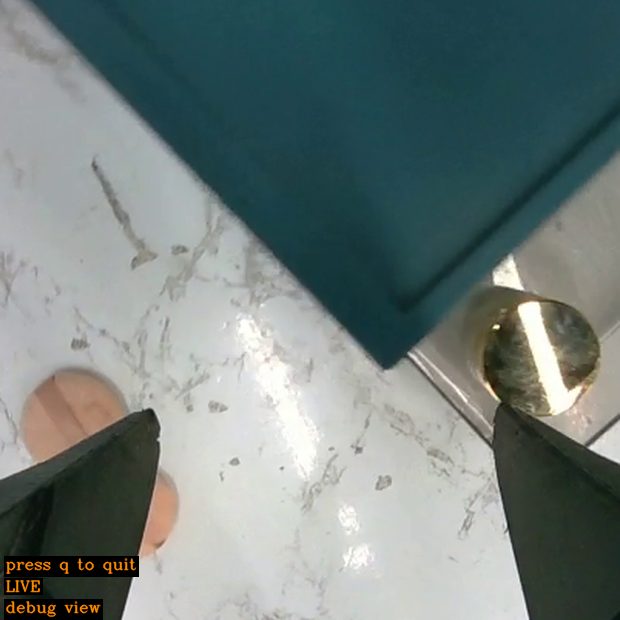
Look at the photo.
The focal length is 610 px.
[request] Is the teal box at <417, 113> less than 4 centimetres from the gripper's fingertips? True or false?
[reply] False
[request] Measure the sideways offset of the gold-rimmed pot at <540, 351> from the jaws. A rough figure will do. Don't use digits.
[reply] Right: ten centimetres
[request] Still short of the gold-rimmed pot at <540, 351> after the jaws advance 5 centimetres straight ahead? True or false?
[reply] True
